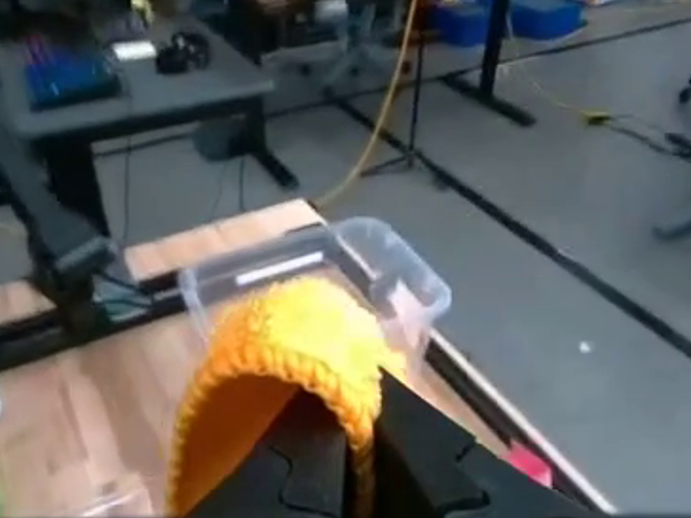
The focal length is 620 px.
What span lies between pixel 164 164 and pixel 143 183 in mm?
204

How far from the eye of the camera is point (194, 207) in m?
2.684

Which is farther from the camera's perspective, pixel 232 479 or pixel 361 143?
pixel 361 143

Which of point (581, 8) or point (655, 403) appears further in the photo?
point (581, 8)

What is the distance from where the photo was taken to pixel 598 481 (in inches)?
64.08

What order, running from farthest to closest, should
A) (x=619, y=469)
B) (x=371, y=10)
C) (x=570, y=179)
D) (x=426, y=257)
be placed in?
(x=371, y=10) > (x=570, y=179) > (x=426, y=257) > (x=619, y=469)

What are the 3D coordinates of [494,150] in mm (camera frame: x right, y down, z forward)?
(723, -529, 3133)

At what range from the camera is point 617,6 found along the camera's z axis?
5.033 metres

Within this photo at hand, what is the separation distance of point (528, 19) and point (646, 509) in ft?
11.685

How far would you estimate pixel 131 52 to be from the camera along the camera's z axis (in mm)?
1265

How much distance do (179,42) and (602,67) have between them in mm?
3444

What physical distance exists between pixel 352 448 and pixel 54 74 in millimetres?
1184

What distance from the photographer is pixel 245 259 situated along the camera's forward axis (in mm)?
696

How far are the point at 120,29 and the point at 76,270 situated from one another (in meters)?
0.872

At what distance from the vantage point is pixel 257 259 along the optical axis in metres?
0.702

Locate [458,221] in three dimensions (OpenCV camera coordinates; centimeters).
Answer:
(46.1, -15.5, 262.4)

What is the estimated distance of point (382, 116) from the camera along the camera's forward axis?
3.332m

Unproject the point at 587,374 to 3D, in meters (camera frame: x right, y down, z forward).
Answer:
(0.734, 0.356, 1.935)

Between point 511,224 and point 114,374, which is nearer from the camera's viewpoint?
point 114,374

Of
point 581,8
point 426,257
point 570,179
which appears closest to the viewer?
point 426,257

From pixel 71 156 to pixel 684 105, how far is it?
11.360 ft

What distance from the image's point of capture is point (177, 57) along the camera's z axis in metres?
1.228

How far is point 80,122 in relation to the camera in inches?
39.70
